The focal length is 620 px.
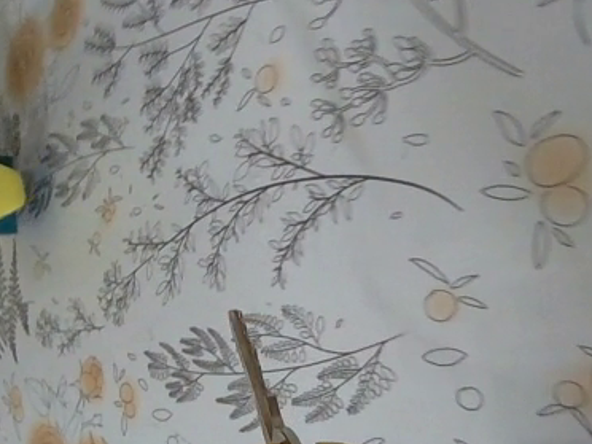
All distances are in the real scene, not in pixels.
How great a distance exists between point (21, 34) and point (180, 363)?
0.199m

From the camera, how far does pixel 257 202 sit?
19.5 centimetres

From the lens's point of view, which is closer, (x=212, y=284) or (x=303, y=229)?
(x=303, y=229)

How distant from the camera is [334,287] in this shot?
6.80 inches

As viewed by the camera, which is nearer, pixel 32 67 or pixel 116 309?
pixel 116 309

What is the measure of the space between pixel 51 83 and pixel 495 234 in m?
0.226

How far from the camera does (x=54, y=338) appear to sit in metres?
0.276

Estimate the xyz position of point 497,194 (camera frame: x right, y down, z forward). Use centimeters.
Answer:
(4.6, -0.6, 14.3)

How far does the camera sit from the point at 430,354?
15.2 centimetres

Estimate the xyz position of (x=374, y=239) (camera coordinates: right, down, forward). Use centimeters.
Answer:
(2.1, 0.5, 16.5)

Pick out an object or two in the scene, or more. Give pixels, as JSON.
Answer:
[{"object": "key", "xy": [258, 390]}]

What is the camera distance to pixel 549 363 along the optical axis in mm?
133

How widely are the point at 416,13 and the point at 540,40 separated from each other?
0.113 feet

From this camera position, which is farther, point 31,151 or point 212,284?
point 31,151

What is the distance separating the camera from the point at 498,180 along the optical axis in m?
0.143

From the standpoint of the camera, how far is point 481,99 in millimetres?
147

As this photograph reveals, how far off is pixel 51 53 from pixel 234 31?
0.416ft

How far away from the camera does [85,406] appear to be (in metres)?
0.257
